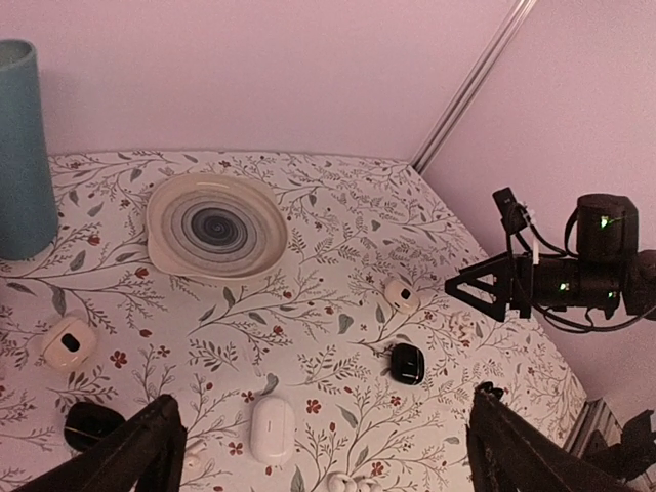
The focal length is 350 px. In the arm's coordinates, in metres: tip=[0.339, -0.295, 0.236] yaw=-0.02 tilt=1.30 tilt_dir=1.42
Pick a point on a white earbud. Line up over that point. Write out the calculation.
White earbud: pixel (340, 479)
Going straight down, the gripper lands at: (210, 485)
Error right in the picture ~ 0.120 m
Error up in the picture ~ 0.019 m
Picture right, in the arm's axes = (cos(yaw), sin(yaw)) = (cos(-0.02), sin(-0.02)) = (1.000, -0.020)
Picture up, in the arm's axes = (-sin(yaw), cos(yaw)) = (0.020, 1.000)
Move = error right * picture right + error up * picture up = 0.120 * (1.000, -0.020) + 0.019 * (0.020, 1.000) = (0.120, 0.017) m
Goal = tip + move = (0.339, -0.295) + (0.120, 0.017) = (0.459, -0.278) m
Distance to move = sqrt(0.120**2 + 0.017**2) = 0.121 m
Lined up before moving (within 0.02 m)? 0.121 >= 0.02, so no
